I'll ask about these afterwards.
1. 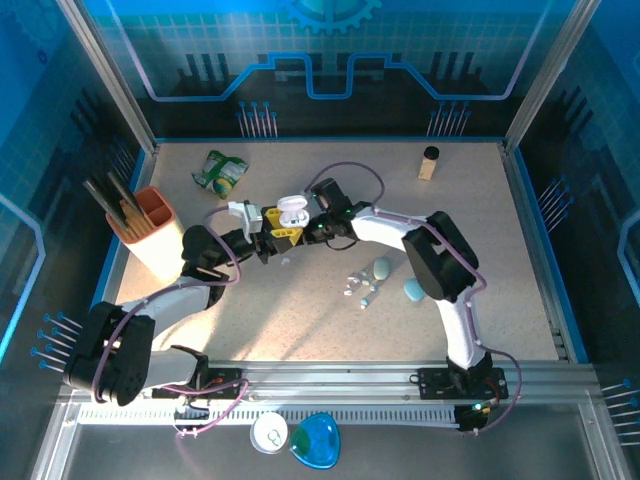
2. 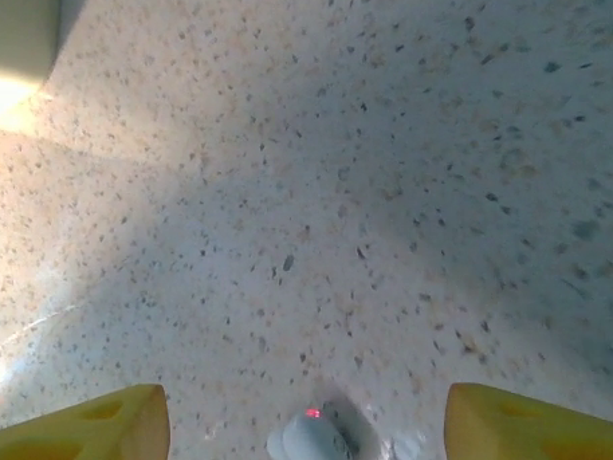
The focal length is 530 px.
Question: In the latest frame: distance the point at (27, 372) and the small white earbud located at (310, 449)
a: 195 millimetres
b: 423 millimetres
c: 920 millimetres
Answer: a

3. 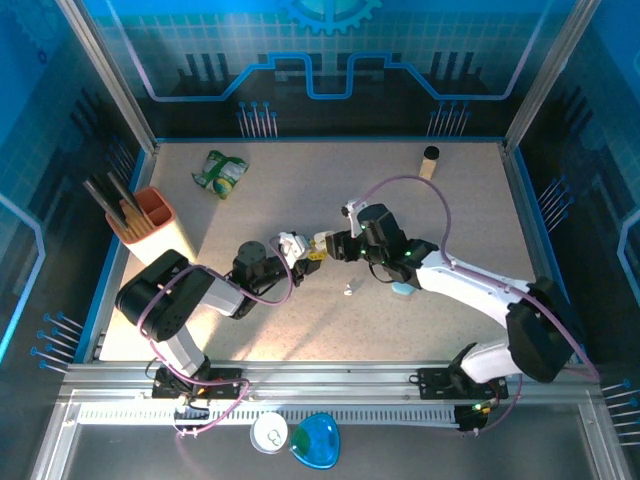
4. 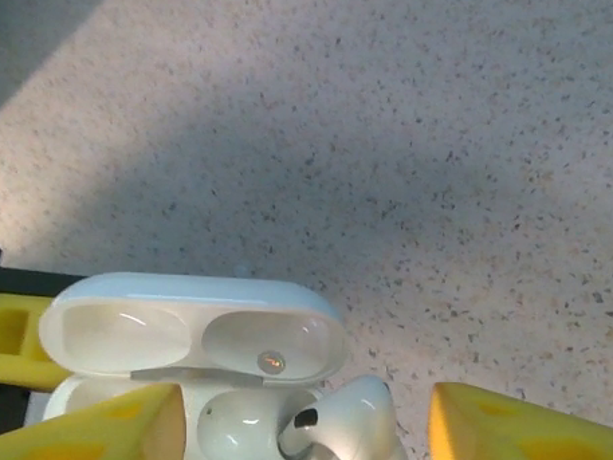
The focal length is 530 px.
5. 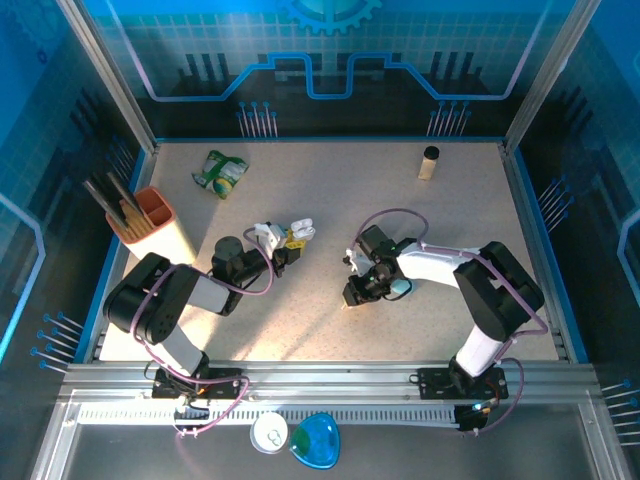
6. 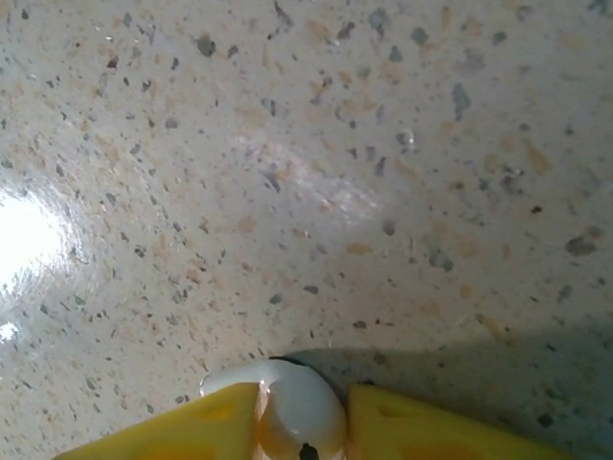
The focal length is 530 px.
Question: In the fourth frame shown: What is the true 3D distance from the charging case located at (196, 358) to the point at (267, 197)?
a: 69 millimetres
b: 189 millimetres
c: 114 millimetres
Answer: b

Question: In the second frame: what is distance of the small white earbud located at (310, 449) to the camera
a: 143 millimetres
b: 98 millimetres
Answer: a

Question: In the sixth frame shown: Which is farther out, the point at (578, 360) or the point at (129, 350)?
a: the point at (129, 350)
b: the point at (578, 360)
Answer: a

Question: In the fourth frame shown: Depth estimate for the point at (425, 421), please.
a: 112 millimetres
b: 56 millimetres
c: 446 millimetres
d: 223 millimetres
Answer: d

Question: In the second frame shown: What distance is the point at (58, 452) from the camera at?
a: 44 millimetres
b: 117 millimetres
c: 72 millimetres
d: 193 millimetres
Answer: c

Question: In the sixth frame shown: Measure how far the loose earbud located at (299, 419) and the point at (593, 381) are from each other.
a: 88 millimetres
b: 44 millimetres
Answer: b

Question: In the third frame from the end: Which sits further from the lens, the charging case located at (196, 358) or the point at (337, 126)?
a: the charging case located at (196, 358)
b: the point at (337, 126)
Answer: b

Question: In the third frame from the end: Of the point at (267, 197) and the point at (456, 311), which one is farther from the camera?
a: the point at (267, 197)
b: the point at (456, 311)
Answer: a

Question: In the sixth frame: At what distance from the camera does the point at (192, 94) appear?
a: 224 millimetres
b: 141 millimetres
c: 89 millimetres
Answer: c

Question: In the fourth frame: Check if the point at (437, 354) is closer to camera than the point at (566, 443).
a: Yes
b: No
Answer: b

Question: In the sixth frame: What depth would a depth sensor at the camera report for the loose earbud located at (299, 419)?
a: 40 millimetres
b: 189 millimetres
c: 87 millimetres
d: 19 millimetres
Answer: c

